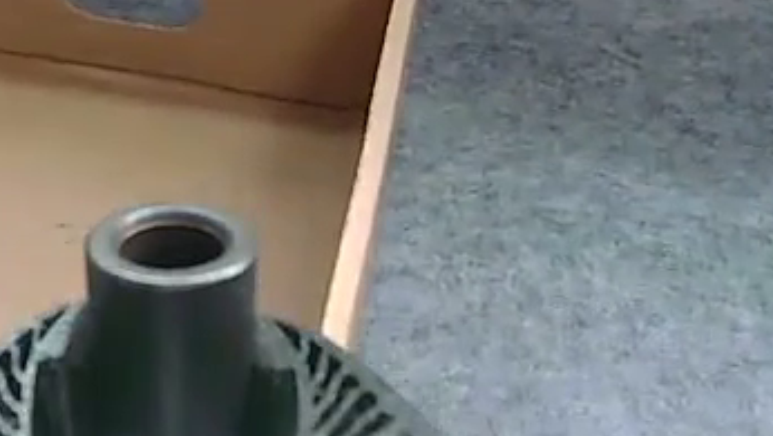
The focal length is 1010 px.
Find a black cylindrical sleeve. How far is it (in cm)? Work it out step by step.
Pixel: (170, 287)
Edge pixels: (88, 374), (251, 374)
Apparent size = 251 − 88 = 163 px
True size ≈ 1.8 cm
Distance = focal length × true size / apparent size = 1010 × 1.8 / 163 = 11.2 cm
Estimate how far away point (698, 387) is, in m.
0.26
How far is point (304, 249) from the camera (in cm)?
29.2
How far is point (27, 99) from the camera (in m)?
0.34
